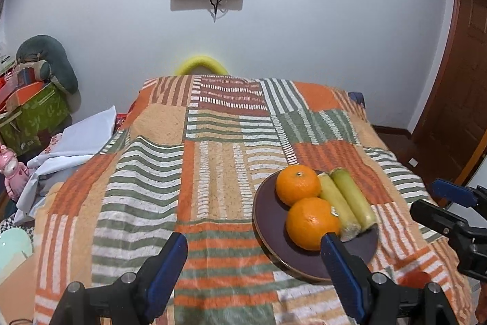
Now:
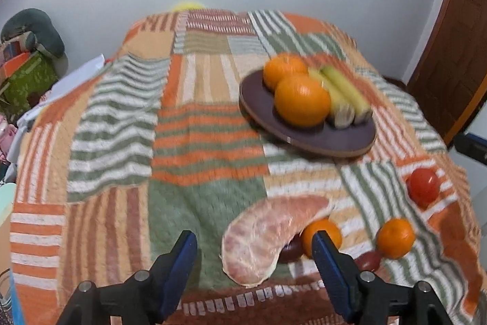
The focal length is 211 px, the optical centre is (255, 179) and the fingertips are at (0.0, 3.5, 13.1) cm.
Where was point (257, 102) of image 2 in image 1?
[269, 223]
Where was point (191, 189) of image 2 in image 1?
[211, 312]
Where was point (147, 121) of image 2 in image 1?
[165, 237]
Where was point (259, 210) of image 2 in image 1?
out of view
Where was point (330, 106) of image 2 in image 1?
[338, 227]
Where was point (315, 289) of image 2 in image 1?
out of view
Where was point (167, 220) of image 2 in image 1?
out of view
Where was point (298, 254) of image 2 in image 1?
out of view
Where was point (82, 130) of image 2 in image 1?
[101, 235]
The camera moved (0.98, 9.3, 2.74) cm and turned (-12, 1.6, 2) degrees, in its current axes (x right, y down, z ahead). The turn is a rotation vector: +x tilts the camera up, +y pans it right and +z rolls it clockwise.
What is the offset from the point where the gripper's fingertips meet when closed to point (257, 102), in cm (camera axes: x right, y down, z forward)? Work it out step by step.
Same point in image 1: (269, 223)
Lens distortion: small
Without the rotation = (269, 223) rotated by (12, -1.6, -2) degrees = (264, 178)
Shift in y = 178 - 102 = 76 px
Pixels from centre = 178 - 179 = -1 px
Depth = (focal length · move down - pixels from centre · move ahead) / shift = (211 · 9.3 - (-1) · 2.74) / 76 = (1962.3 - (-2.74)) / 76 = 1965.04 / 76 = 25.9 cm
Right of the camera ≈ 0.2 cm
Down from the camera ≈ -9.9 cm
From the fingertips = (right, down, depth) - fingertips = (0.2, -9.9, 25.9) - (0.0, 3.5, 13.1) = (0.2, -13.4, 12.8) cm
If I closed now, would that point be between the fingertips? no
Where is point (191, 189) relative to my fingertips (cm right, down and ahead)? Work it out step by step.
Same point in image 1: (211, 312)
Lens distortion: too large to triangulate
Depth by eye ≈ 18.7 cm
Right of the camera = (x - centre x) · depth / focal length = (191 - 255) · 18.7 / 211 = -5.7 cm
Down from the camera = (y - centre y) · depth / focal length = (189 - 179) · 18.7 / 211 = 0.9 cm
From the fingertips = (right, down, depth) - fingertips = (-5.7, 0.9, 18.7) - (0.0, 3.5, 13.1) = (-5.7, -2.6, 5.6) cm
If I closed now, would that point be between the fingertips? no
